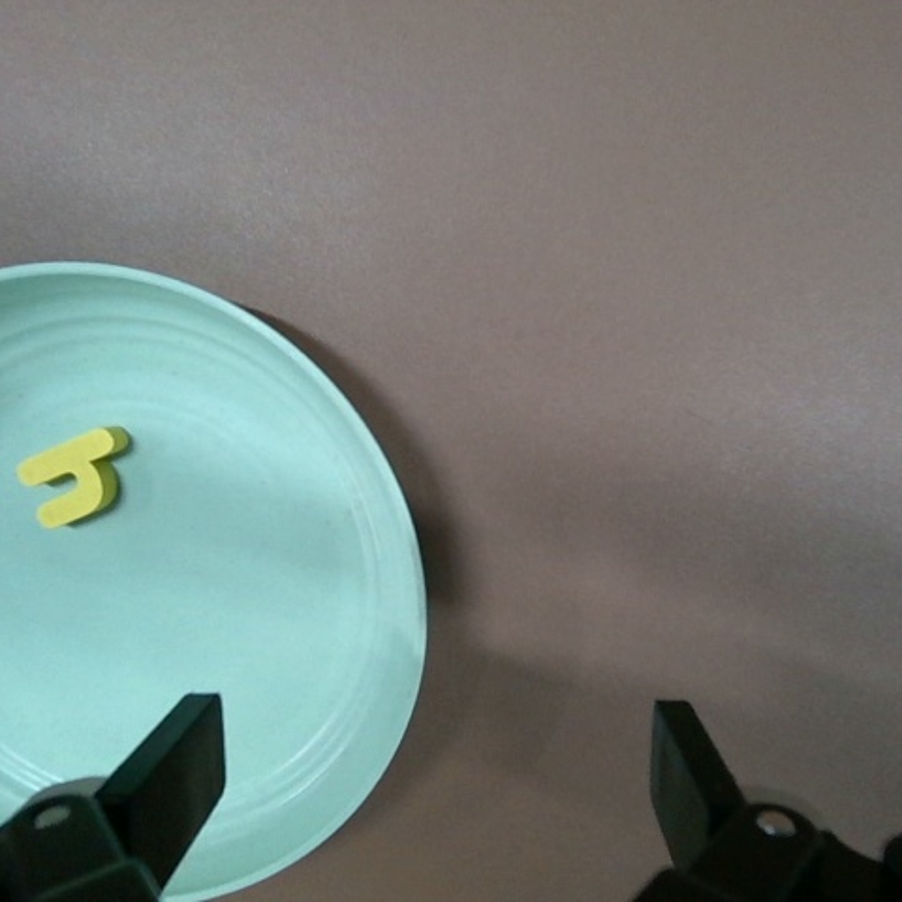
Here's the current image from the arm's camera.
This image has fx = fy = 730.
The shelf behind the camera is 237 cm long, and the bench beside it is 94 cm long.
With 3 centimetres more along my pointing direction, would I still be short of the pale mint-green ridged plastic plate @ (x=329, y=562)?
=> yes
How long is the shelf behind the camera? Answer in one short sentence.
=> The shelf behind the camera is 237 cm long.
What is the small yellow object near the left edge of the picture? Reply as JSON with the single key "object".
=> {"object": "toy letter shaped like an h"}
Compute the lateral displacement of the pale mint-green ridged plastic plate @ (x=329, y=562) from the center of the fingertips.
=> left by 3.9 centimetres
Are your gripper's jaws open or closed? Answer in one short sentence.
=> The gripper's jaws are open.
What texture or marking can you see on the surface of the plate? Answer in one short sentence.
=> The plate has faint concentric ridges running around it.
